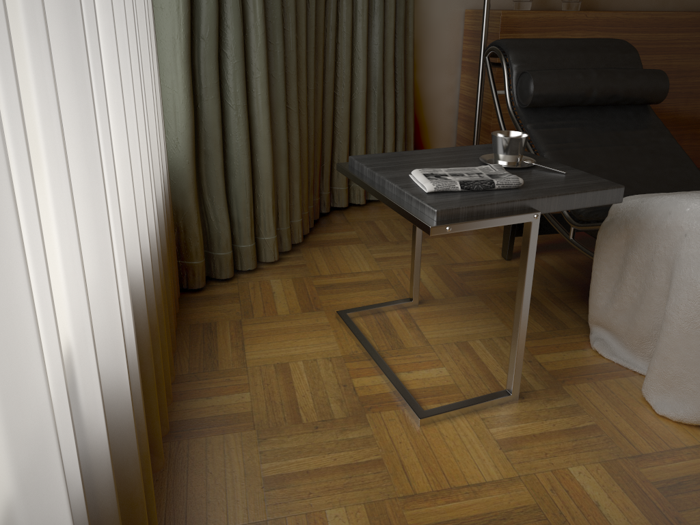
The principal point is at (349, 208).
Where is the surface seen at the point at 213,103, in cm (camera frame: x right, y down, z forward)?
(-43, -33, 190)

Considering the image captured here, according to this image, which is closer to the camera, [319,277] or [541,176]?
[541,176]

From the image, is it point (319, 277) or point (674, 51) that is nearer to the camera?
point (319, 277)

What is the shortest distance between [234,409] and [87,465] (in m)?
0.82

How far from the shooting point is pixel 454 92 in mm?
3323

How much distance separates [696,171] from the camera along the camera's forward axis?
210cm

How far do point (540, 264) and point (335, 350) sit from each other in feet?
3.19

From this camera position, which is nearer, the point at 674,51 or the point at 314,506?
the point at 314,506

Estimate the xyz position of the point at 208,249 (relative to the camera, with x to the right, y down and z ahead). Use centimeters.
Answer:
(-48, 14, 206)

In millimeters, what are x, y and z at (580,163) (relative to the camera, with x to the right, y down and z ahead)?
(784, -151, 2051)

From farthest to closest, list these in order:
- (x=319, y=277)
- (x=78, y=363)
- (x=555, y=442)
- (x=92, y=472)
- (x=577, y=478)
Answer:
(x=319, y=277) > (x=555, y=442) > (x=577, y=478) > (x=92, y=472) > (x=78, y=363)

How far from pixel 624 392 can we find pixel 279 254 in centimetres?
129

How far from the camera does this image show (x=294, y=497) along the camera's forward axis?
1.19 metres

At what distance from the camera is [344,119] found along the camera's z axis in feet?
8.80

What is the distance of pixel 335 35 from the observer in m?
2.56

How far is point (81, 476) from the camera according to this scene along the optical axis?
1.93 feet

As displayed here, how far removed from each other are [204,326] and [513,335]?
2.98ft

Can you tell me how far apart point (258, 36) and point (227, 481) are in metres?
1.35

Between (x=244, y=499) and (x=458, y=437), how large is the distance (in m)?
0.49

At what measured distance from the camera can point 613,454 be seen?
1.32 m

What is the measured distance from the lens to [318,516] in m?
1.15

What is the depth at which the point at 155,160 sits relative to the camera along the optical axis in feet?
4.72

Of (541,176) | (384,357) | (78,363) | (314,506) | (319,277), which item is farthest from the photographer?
(319,277)
